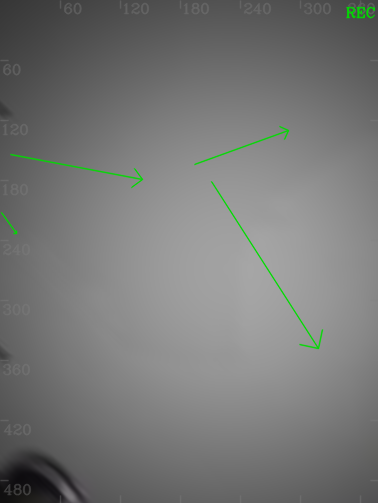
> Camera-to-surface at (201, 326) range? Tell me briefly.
I'd estimate 67.8 cm.
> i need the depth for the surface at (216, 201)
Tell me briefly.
Around 66.2 cm.
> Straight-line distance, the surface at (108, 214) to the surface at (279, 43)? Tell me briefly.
My estimate is 25.3 cm.
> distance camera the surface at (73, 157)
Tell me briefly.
Estimated at 66.1 cm.
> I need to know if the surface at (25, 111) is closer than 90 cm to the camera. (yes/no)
yes
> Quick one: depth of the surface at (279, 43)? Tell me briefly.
I'd say 64.1 cm.
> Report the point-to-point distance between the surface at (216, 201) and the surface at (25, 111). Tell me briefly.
The distance is about 22.6 cm.
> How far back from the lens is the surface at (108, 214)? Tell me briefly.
I'd estimate 66.7 cm.
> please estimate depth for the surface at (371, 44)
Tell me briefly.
It's roughly 64.0 cm from the lens.
